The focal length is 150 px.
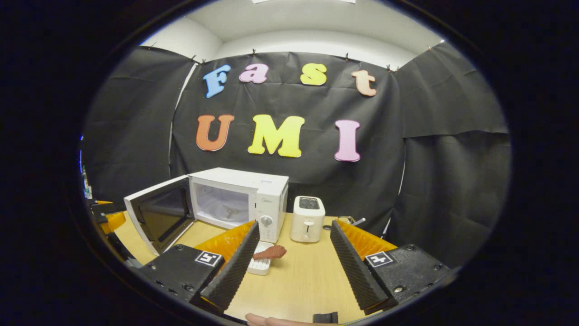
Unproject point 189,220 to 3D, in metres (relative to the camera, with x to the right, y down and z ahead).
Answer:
(-0.450, 0.275, 0.491)

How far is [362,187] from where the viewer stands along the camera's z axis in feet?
2.94

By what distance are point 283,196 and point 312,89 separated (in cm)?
84.8

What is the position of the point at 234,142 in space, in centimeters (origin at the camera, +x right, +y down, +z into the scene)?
(-39.0, -18.5, 94.0)

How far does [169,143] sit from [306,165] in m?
1.11

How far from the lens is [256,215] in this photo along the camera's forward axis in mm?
483

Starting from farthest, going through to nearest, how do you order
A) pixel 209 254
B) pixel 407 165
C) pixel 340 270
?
pixel 407 165 → pixel 340 270 → pixel 209 254

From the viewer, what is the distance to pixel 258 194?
47.1 centimetres

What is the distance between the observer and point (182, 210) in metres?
0.46

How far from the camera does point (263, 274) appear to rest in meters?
0.31

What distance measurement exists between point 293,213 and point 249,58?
1.35 m

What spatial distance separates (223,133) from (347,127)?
33.80 inches

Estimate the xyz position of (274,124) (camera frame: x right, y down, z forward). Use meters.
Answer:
(-0.108, -0.319, 0.939)

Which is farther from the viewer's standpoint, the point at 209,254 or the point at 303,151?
the point at 303,151

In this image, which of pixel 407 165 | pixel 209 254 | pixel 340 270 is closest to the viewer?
pixel 209 254

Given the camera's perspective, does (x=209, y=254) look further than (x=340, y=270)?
No

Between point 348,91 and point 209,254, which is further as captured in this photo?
point 348,91

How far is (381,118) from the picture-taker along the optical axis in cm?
84.0

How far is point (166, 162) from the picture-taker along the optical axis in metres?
0.83

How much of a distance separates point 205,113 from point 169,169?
1.859ft

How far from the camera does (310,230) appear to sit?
53.5 cm

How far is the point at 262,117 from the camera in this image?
37.00 inches

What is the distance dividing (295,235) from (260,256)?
8.48 inches
